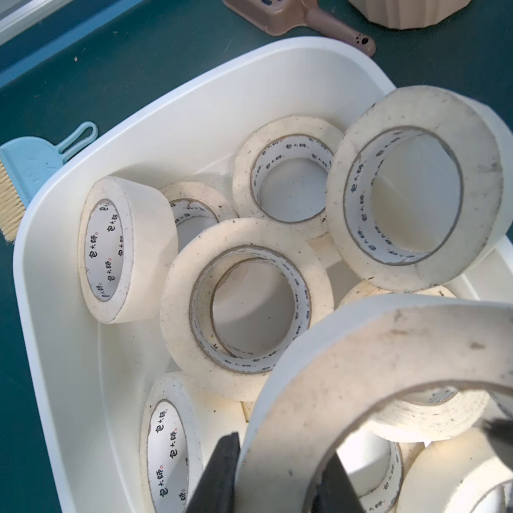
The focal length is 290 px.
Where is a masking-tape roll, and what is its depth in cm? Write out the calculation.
Pixel: (239, 241)
Endpoints: (181, 368), (296, 234)
Span in pixels = √((296 - 181)² + (368 - 234)²) = 177 px
Real span ≈ 11.1 cm
Depth = focal length × real span / span in pixels = 290 × 11.1 / 177 = 18.2 cm
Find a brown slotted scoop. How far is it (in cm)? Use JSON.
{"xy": [275, 16], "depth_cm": 31.3}
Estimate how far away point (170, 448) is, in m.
0.246
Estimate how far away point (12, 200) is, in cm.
34.8
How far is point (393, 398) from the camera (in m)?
0.064
